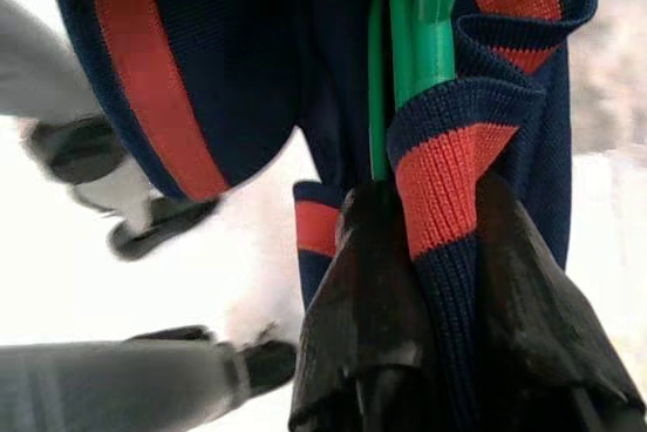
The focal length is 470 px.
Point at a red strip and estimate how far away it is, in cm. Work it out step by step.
Location: (133, 31)
Opposite edges: (120, 78), (173, 58)
Size in pixels = sqrt((173 - 120)^2 + (78 - 58)^2) = 57 px
True size: about 1.1 cm
Distance = focal length * true size / size in pixels = 470 * 1.1 / 57 = 9.1 cm
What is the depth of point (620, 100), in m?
0.858
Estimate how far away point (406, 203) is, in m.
0.064
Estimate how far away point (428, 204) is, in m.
0.060
